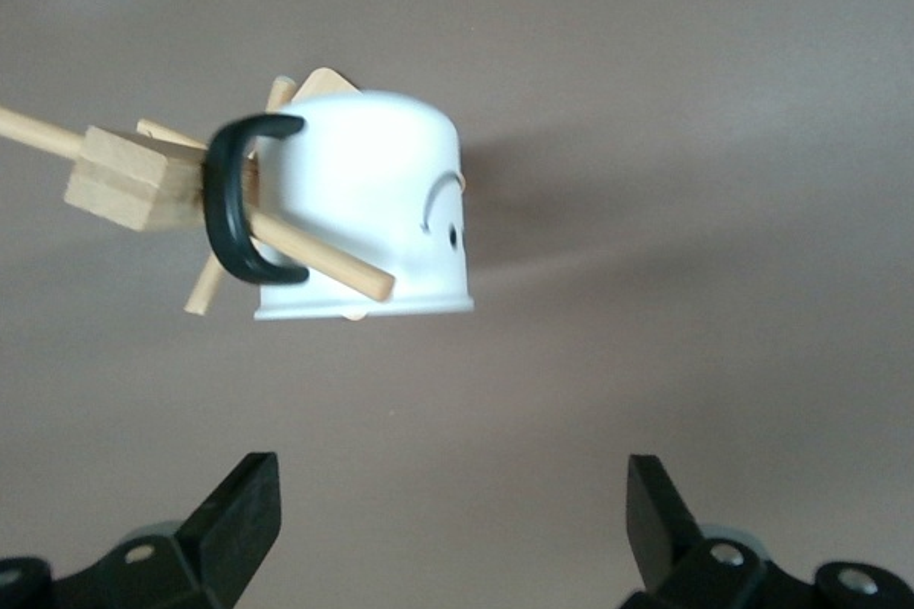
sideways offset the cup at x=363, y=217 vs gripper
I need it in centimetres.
4.0 cm to the left
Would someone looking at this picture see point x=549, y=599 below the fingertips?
Yes
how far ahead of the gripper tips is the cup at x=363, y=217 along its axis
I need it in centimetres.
Roughly 7.3 cm
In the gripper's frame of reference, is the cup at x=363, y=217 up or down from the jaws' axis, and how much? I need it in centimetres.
7.4 cm up
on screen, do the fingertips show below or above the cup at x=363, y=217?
Below
